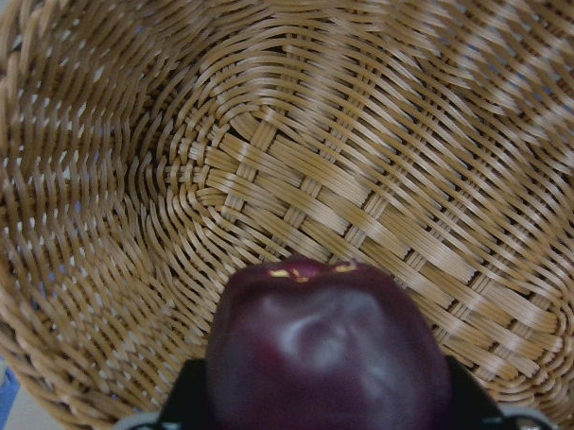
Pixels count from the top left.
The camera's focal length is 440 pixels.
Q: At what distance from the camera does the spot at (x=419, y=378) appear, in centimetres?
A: 12.6
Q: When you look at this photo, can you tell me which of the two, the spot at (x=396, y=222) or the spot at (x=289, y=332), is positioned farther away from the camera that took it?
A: spot at (x=396, y=222)
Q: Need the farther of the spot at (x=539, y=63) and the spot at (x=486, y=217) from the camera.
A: spot at (x=486, y=217)
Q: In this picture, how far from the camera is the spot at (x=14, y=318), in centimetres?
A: 15.6
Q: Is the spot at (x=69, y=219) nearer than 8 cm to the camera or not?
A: no
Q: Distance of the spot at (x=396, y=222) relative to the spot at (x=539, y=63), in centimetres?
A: 9.0
